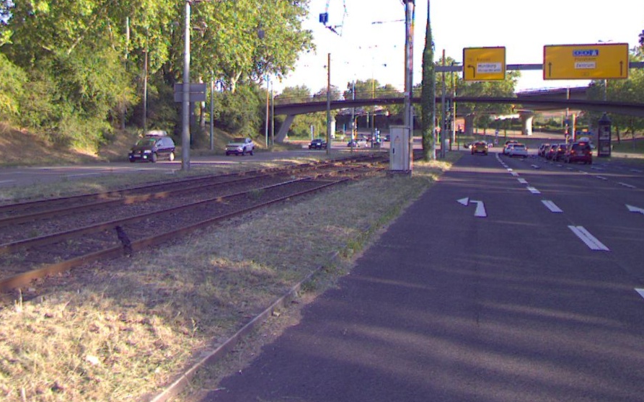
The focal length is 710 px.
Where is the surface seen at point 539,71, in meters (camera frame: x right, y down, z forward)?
(12.73, -7.41, 43.09)

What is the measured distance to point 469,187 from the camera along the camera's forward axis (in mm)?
21456

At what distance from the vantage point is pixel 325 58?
2282 inches

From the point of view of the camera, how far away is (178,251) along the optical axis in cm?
830

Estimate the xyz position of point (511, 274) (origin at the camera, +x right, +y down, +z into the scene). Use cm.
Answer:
(211, 78, 840)

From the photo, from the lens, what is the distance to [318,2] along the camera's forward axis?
2542 centimetres

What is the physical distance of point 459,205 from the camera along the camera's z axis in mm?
16164

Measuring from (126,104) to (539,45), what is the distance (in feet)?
113

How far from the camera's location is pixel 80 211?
13518 millimetres

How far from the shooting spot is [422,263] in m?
8.98

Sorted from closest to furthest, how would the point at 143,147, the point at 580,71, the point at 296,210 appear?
the point at 296,210, the point at 580,71, the point at 143,147

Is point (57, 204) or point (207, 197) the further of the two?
point (207, 197)

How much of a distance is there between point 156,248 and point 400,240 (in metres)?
3.72

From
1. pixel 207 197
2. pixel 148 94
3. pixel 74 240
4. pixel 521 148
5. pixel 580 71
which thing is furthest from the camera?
pixel 521 148

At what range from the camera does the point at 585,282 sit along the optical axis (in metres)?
8.13

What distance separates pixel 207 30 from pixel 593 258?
63.2m

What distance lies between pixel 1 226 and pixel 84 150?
123 feet

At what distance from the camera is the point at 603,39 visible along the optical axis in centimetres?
4205

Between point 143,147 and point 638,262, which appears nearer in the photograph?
point 638,262

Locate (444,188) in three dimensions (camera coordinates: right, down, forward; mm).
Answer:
(3468, -372, 20920)

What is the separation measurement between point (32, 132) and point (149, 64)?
19.3 meters

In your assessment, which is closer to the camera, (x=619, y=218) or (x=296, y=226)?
(x=296, y=226)

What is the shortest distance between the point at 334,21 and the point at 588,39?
2111cm
